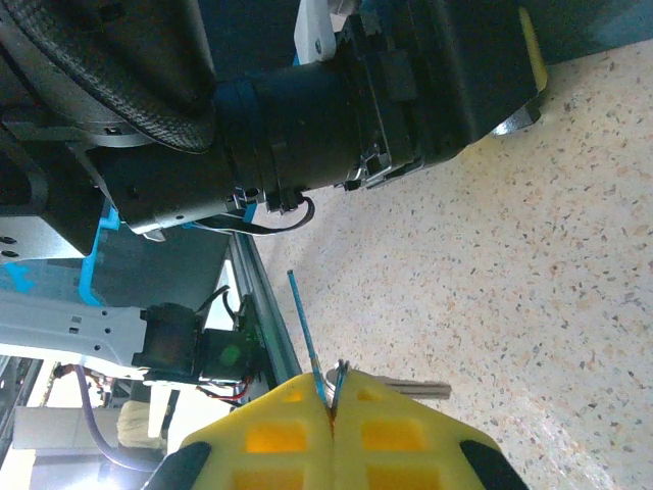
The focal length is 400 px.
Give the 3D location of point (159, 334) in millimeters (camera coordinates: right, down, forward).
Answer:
(-183, 92, 432)

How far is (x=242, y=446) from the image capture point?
2.54 inches

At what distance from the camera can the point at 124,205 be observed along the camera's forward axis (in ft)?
0.506

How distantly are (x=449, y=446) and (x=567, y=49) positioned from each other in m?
0.202

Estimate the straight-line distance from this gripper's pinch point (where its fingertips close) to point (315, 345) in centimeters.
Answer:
28.7

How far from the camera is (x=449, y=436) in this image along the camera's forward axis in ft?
0.208

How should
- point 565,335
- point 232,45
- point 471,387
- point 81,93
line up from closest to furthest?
point 81,93 < point 565,335 < point 471,387 < point 232,45

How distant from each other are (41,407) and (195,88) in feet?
18.486

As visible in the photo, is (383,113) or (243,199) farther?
(243,199)

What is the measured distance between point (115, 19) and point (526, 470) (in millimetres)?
220

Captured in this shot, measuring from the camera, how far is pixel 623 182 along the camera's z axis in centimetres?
16.0

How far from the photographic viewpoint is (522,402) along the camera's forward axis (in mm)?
180

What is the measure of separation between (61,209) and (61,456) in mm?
5737

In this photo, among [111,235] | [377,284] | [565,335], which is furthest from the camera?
[111,235]

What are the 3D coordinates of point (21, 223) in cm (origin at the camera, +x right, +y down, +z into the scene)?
(-11.0, -0.9, 14.2)

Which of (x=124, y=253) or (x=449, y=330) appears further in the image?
(x=124, y=253)

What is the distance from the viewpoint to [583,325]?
16.3 cm

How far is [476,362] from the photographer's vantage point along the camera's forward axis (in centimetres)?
20.7

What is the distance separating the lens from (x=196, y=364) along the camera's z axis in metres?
0.453

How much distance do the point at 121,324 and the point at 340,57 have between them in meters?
0.363

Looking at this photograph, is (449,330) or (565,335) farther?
(449,330)

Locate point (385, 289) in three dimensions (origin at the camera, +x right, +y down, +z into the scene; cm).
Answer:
(4.2, 2.9, 29.2)

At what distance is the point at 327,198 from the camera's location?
41.4cm

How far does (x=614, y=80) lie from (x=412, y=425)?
181 millimetres

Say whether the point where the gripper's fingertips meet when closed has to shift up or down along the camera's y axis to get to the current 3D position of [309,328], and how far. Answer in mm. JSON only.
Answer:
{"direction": "down", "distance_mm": 43}

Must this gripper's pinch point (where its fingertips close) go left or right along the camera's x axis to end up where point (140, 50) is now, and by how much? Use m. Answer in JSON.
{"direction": "left", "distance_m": 0.051}

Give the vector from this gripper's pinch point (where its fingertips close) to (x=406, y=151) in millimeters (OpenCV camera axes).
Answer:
(28, -71, 56)
